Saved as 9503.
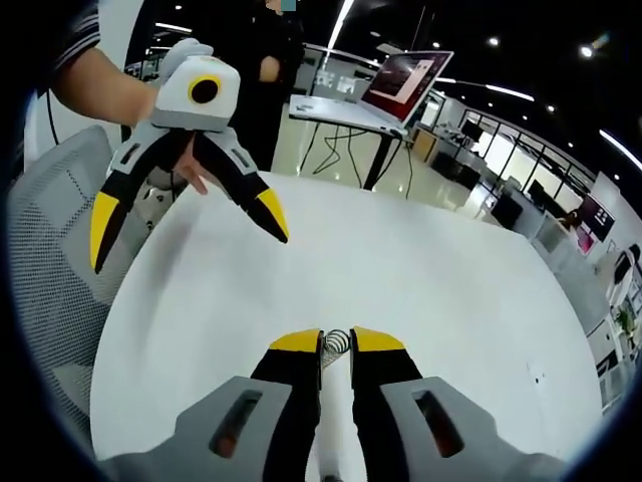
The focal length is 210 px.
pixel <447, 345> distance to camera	8.0 inches
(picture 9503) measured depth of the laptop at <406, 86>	16.0 inches
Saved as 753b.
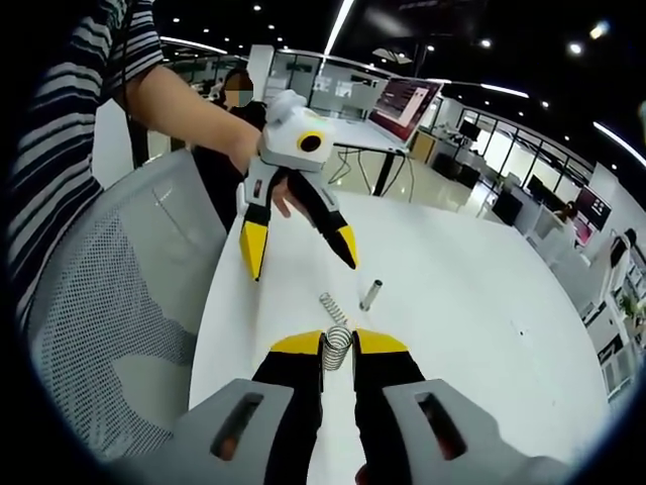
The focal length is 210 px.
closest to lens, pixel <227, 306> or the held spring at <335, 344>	the held spring at <335, 344>
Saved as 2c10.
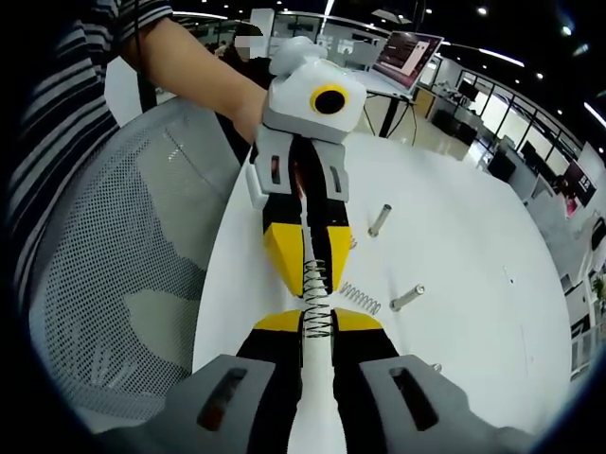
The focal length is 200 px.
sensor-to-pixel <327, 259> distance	5.3 inches
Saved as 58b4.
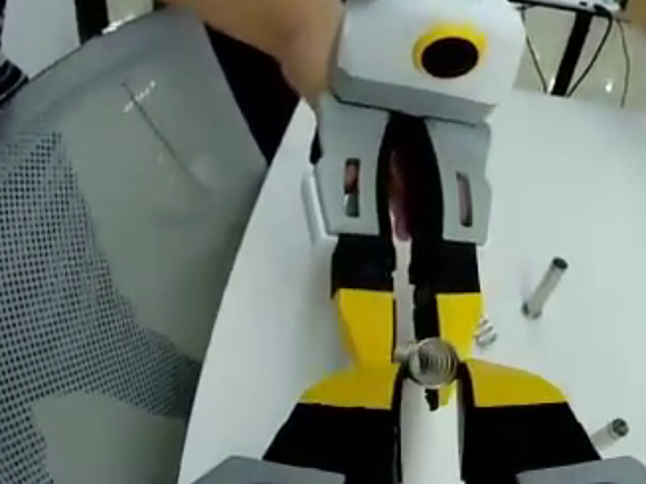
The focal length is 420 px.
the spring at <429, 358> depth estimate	4.9 inches
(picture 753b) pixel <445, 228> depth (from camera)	22.7 inches
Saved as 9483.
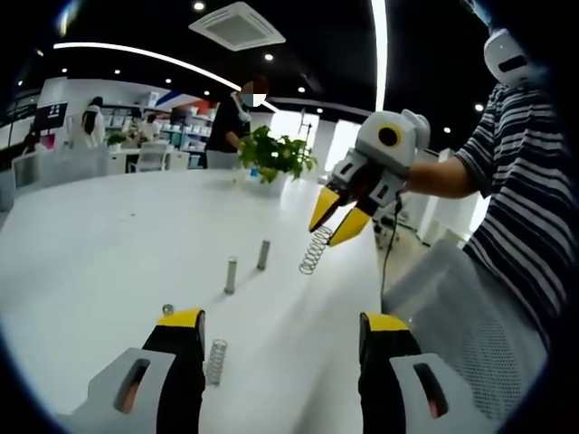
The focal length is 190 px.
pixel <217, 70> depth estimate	122.4 inches
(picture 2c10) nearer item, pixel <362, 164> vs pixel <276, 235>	pixel <276, 235>
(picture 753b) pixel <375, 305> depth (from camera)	12.1 inches
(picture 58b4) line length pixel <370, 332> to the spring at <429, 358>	1.2 inches
